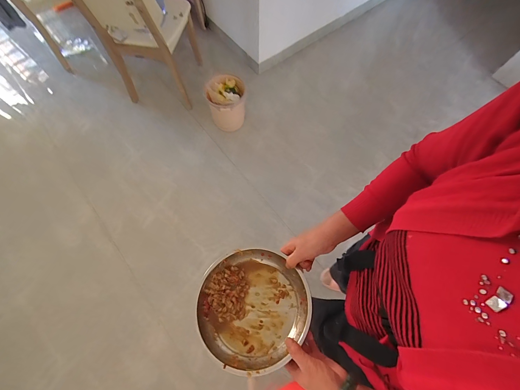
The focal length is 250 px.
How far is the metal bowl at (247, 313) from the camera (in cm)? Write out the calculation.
Opposite edges: (254, 248), (254, 377)
Actual size ≈ 25.8 cm
Size in the image = 377 - 248 = 129 px
Depth = focal length · actual size / size in the image = 250 · 25.8 / 129 = 50.0 cm
